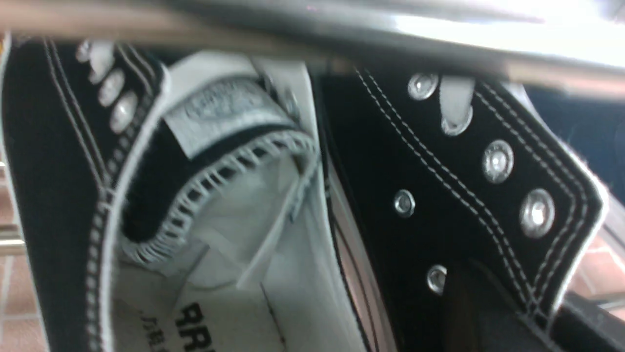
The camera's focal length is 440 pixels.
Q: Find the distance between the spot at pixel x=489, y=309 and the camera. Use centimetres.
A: 9.1
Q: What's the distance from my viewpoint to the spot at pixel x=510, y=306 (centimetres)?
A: 9.0
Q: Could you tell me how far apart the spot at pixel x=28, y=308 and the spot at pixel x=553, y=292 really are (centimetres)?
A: 21.0
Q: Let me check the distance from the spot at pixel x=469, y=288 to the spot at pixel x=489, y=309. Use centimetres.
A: 0.9
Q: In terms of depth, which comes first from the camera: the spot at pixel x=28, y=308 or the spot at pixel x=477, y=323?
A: spot at pixel x=477, y=323
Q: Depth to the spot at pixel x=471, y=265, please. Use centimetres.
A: 10.6
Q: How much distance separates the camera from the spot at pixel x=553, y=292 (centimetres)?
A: 8.9
